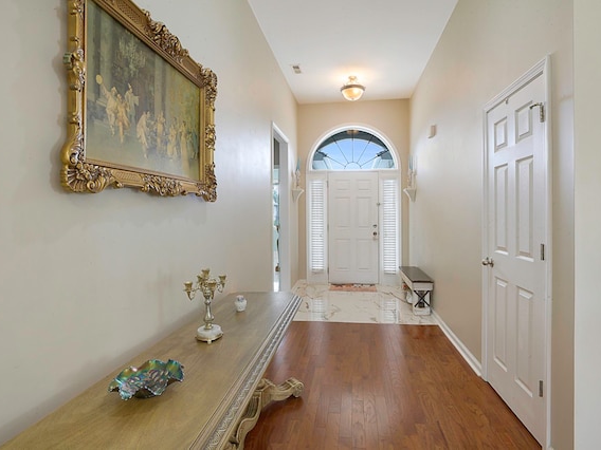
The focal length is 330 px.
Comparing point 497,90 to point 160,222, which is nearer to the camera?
point 160,222

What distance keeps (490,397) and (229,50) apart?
124 inches

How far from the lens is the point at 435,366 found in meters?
2.81

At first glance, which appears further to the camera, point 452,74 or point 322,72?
point 322,72

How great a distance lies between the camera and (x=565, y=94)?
1579 mm

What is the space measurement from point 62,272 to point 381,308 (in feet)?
13.3

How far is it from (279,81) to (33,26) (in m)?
3.83

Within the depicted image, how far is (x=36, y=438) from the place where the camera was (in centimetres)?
86

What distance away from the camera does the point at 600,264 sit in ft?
4.96

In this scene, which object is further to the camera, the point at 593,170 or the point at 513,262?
the point at 513,262

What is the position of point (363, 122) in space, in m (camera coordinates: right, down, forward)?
(1.13, -1.84, 5.93)

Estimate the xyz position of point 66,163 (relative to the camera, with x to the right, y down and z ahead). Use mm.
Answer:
(-710, -188, 1030)

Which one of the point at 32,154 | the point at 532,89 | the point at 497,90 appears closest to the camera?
the point at 32,154

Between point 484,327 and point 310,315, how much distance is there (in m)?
2.19

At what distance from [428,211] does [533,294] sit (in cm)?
271

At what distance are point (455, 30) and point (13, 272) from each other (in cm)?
380

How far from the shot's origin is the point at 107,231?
4.12 feet

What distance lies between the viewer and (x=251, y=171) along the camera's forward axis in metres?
3.11

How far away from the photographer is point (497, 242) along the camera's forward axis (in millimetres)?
2330

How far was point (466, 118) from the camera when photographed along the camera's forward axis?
116 inches

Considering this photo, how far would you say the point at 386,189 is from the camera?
597 cm

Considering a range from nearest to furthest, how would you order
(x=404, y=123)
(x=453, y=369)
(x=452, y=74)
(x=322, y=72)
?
(x=453, y=369) < (x=452, y=74) < (x=322, y=72) < (x=404, y=123)

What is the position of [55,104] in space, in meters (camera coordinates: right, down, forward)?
(-0.75, -0.37, 1.04)
